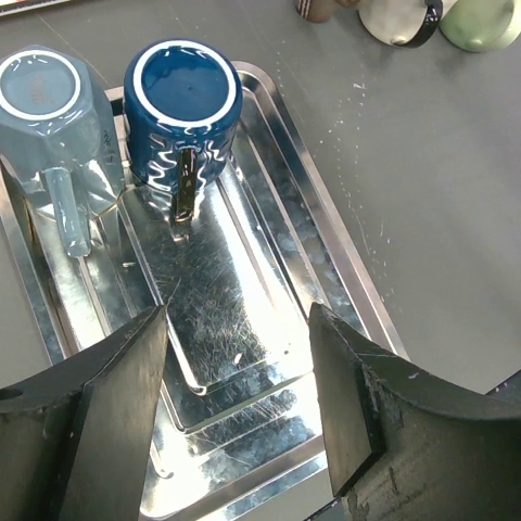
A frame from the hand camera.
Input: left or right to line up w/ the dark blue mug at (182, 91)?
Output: left
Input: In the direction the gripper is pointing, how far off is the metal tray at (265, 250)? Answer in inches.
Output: 6.3in
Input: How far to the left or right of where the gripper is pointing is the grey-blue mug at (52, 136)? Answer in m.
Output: left 0.105m
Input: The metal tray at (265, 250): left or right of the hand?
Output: right
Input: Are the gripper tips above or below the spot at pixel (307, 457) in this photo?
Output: above
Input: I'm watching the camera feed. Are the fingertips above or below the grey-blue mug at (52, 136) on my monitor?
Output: below
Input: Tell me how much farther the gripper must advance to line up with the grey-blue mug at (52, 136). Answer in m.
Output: 0.126m
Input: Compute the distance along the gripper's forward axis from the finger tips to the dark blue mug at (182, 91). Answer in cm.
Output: 19.3cm
